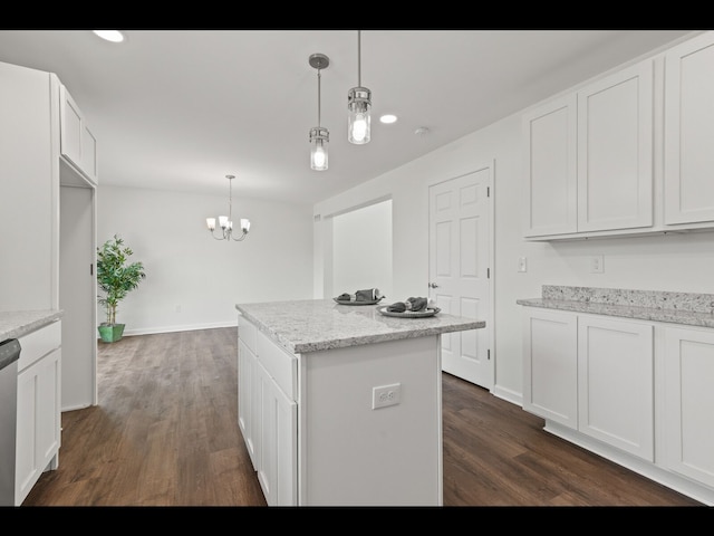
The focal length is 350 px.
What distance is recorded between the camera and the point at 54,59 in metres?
2.11

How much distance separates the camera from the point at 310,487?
3.96 feet

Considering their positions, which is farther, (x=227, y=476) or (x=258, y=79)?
(x=258, y=79)

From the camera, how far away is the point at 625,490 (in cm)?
173

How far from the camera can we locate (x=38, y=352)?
1.70 metres

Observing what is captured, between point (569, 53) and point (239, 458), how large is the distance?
10.1ft

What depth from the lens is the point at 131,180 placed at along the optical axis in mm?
5078

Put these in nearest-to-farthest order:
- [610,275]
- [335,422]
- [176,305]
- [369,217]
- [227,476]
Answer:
[335,422]
[227,476]
[610,275]
[176,305]
[369,217]

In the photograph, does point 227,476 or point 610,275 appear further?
point 610,275

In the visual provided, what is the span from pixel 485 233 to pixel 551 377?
1379 millimetres

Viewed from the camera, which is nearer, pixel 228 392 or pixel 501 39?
pixel 501 39

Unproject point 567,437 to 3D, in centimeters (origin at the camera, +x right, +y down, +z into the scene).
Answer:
(135, 109, 223)

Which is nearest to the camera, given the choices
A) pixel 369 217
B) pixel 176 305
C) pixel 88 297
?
pixel 88 297

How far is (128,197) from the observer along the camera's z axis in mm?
5562

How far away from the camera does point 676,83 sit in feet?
5.71

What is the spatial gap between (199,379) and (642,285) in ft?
12.2

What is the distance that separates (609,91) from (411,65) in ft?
3.79

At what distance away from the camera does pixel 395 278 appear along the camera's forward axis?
175 inches

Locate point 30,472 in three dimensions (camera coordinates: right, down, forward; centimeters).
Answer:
(-152, 95, 162)

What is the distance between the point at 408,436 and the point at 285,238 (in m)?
5.92

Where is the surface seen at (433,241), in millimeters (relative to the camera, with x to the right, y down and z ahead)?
(830, -285, 3771)

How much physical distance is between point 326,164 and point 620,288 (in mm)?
2006

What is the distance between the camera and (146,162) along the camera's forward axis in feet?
13.8
